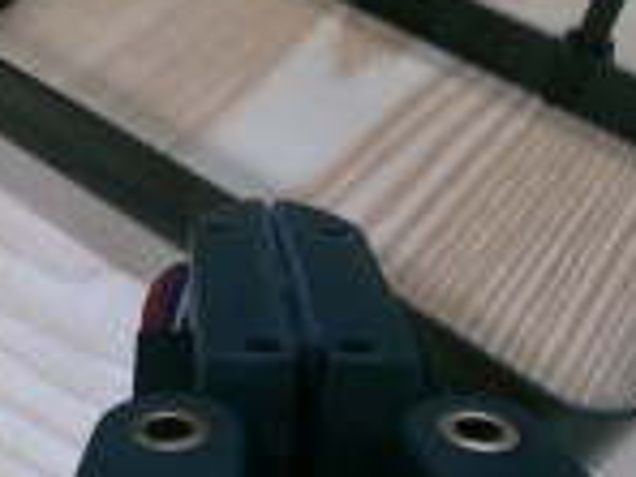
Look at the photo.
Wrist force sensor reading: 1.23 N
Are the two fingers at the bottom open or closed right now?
Closed, or very nearly

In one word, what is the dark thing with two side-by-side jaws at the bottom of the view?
Gripper

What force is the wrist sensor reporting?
1.23 N

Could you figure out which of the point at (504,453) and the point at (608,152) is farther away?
The point at (608,152)

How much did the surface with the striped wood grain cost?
Can't tell from the photo

